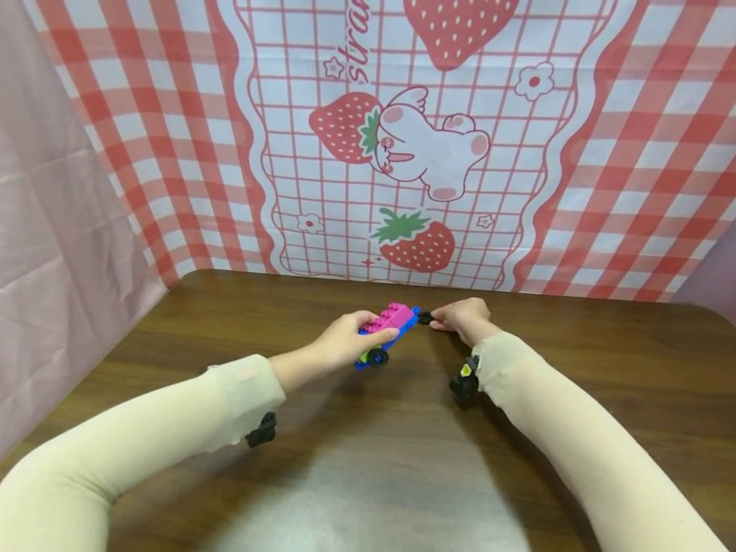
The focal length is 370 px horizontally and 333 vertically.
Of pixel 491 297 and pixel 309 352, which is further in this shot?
pixel 491 297

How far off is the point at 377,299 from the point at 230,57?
0.485m

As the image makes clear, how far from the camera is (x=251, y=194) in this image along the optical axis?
2.053 feet

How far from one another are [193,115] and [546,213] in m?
0.558

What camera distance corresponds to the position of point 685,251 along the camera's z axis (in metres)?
0.622

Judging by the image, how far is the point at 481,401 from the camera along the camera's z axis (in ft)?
1.653

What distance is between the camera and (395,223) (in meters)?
0.623

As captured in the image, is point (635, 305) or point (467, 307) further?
point (635, 305)

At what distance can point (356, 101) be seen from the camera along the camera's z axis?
0.493 m

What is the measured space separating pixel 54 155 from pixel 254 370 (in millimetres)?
417

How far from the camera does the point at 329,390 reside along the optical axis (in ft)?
1.738

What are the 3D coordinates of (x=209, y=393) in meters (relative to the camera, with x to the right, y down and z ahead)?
(-0.145, 0.118, 0.334)

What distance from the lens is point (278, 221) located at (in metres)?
0.657

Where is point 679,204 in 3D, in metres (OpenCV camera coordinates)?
(0.460, -0.118, 0.568)

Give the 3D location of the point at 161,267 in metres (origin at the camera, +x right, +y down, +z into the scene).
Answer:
(-0.397, -0.017, 0.702)

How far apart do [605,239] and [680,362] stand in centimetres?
22.3

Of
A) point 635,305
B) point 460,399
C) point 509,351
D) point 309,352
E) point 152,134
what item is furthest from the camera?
point 635,305

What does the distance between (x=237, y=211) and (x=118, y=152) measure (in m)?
0.197

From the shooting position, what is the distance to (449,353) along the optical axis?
1.939 ft

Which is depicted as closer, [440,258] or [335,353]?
[335,353]

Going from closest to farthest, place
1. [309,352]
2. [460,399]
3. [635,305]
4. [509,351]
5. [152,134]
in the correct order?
1. [309,352]
2. [509,351]
3. [460,399]
4. [152,134]
5. [635,305]

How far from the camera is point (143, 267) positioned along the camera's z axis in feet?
2.131

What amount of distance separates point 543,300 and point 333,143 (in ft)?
1.617
